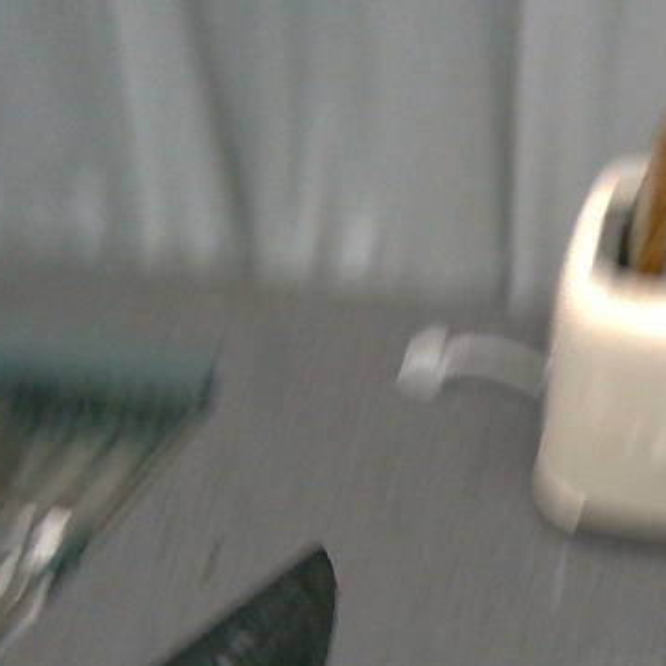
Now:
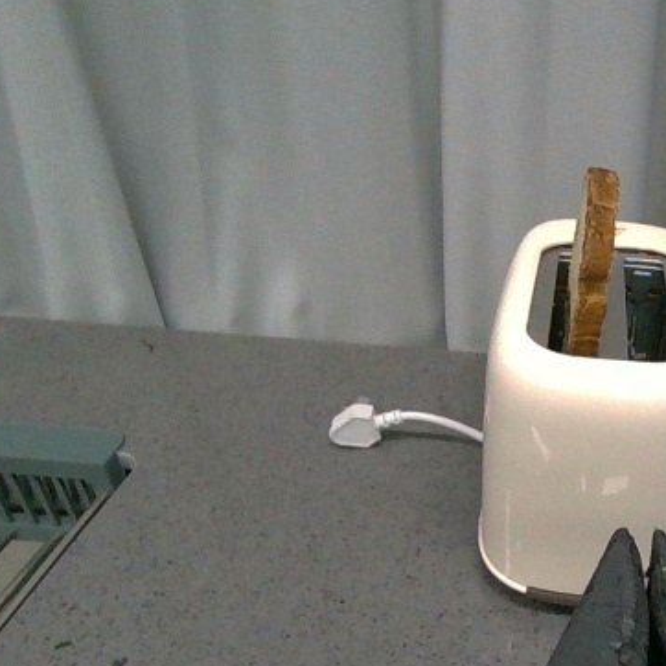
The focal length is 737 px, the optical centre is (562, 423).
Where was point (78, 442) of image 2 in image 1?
[174, 363]
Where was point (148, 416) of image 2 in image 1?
[235, 344]
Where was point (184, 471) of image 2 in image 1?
[269, 395]
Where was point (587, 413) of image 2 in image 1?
[647, 347]
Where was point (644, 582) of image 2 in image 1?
on the gripper
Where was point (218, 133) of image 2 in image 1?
[306, 79]
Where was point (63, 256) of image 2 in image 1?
[161, 193]
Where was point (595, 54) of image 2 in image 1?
out of view
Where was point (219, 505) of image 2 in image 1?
[300, 425]
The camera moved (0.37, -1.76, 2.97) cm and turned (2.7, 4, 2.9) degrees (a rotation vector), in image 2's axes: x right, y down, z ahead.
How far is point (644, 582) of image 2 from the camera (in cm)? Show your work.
Match in image 1: it moves with the camera, so can't triangulate
Depth by eye ≈ 8.8 cm
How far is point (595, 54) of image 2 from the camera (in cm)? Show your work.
Match in image 1: out of view, so can't triangulate
Depth by eye ≈ 54.6 cm
